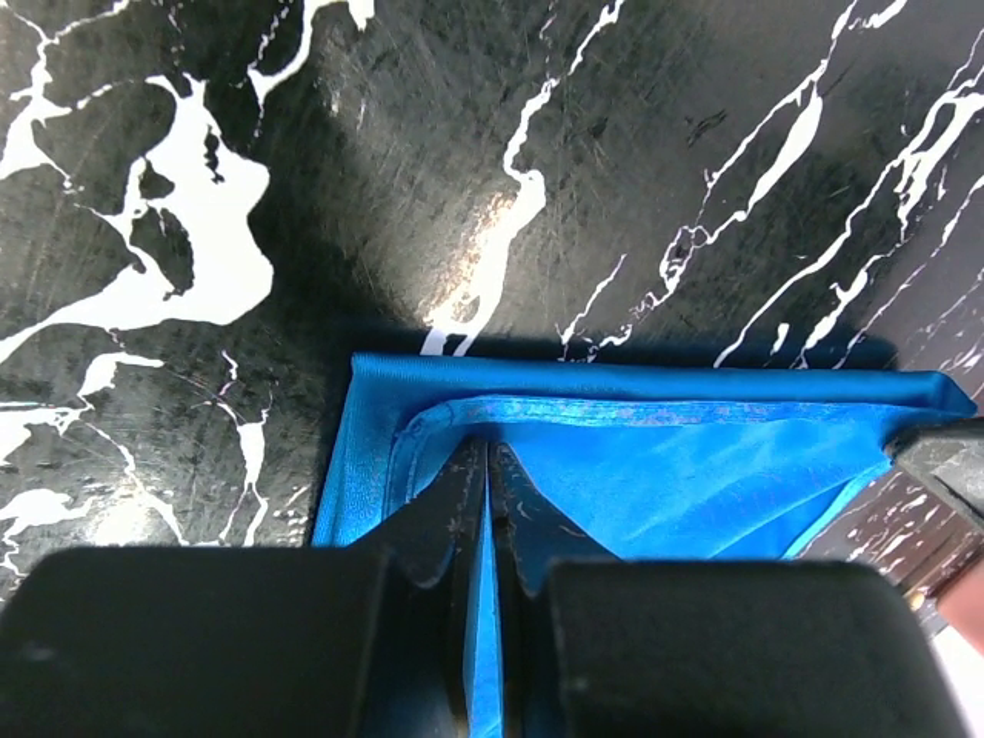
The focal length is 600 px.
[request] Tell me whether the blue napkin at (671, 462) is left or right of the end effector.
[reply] right
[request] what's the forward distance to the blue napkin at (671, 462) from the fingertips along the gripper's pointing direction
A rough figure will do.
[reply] around 2 cm
